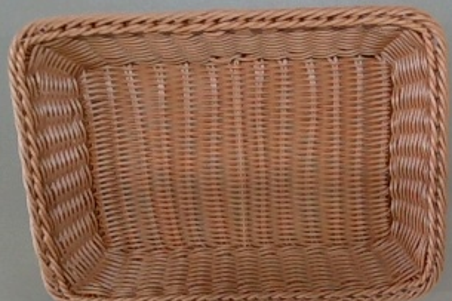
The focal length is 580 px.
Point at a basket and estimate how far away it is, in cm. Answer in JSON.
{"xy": [221, 157], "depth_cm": 51.7}
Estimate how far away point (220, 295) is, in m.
0.491
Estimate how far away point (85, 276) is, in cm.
50.6
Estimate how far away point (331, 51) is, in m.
0.488
